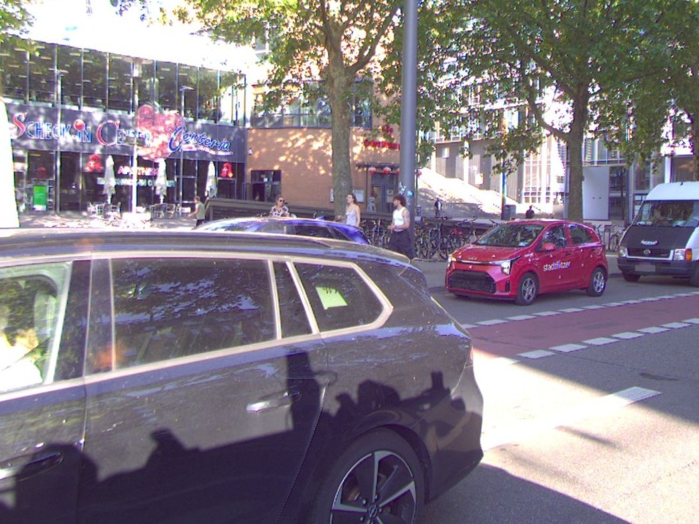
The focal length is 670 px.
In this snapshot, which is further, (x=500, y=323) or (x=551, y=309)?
(x=551, y=309)

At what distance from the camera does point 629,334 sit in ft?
28.8

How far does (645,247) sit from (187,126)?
3368cm

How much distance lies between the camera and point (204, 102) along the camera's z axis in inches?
1911

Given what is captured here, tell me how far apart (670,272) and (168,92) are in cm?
4496

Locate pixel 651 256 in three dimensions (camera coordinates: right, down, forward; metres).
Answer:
(7.07, -0.15, 15.69)

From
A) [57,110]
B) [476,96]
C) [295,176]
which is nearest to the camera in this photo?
[476,96]

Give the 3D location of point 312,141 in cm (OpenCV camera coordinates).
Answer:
(-251, -787, 4461)

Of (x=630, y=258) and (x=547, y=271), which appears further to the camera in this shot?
(x=630, y=258)

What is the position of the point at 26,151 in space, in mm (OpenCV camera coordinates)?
(-20335, -6744, 41346)

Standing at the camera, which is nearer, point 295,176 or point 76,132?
point 76,132

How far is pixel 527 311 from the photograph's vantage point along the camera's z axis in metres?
10.6

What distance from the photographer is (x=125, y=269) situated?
7.42 ft

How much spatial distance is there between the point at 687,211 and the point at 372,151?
2975 centimetres

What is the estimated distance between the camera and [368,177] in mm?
45118

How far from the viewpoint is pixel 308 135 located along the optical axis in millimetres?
44583

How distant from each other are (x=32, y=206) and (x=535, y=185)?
54931mm

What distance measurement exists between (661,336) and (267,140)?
128ft

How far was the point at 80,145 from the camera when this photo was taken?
39280mm

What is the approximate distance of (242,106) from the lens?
152 feet

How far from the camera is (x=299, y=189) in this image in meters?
45.0

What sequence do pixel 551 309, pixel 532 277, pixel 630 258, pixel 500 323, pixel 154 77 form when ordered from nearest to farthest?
pixel 500 323, pixel 551 309, pixel 532 277, pixel 630 258, pixel 154 77

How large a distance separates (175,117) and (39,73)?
12683 millimetres
